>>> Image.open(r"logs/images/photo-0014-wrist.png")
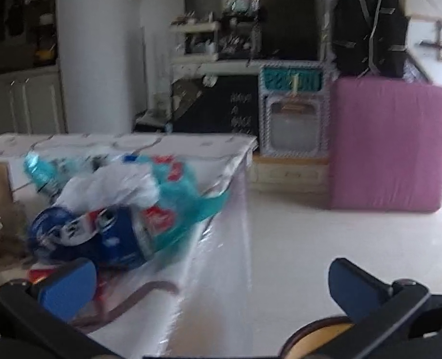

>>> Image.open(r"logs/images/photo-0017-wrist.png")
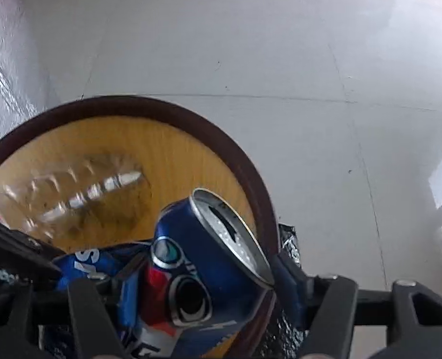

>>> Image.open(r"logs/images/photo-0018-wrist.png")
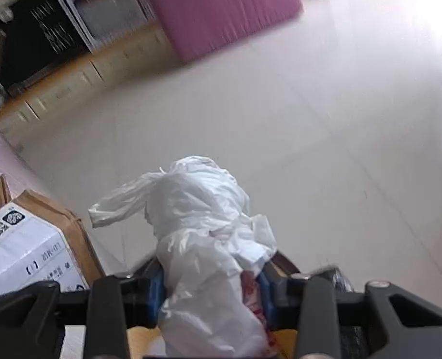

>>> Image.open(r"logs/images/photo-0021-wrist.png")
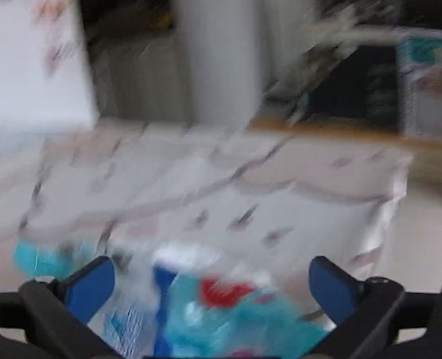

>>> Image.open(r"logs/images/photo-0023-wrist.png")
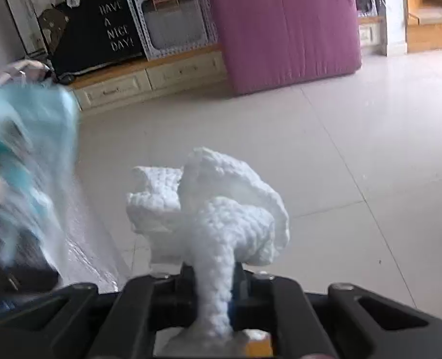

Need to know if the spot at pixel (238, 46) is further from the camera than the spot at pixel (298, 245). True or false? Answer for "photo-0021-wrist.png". True
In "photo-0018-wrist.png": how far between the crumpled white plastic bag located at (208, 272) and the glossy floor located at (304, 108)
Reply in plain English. The glossy floor located at (304, 108) lies at a distance from the crumpled white plastic bag located at (208, 272) of about 1.28 m.
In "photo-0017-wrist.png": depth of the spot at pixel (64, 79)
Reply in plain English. The z-distance from the camera to the spot at pixel (64, 79) is 1.06 m.
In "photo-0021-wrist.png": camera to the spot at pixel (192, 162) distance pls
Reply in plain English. From the lens, the spot at pixel (192, 162) is about 0.56 m away.
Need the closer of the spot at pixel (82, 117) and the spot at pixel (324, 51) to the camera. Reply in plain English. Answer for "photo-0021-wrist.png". The nearer to the camera, of the spot at pixel (82, 117) and the spot at pixel (324, 51), is the spot at pixel (82, 117).
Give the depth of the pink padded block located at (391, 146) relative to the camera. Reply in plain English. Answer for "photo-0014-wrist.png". In camera coordinates, the pink padded block located at (391, 146) has a depth of 1.89 m.
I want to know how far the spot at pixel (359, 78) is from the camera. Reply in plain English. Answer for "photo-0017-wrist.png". The distance from the camera to the spot at pixel (359, 78) comes out to 1.08 m.
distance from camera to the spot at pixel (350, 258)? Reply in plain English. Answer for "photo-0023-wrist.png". Looking through the camera, the spot at pixel (350, 258) is about 0.97 m away.
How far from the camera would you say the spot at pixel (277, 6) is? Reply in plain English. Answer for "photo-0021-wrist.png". The spot at pixel (277, 6) is at a depth of 2.40 m.
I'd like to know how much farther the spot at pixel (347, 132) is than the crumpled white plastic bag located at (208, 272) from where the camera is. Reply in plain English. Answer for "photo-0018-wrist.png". Measured from the camera, the spot at pixel (347, 132) sits behind the crumpled white plastic bag located at (208, 272) by 1.04 m.
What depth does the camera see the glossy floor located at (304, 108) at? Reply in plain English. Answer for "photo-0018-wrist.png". From where the picture was taken, the glossy floor located at (304, 108) is about 1.31 m away.
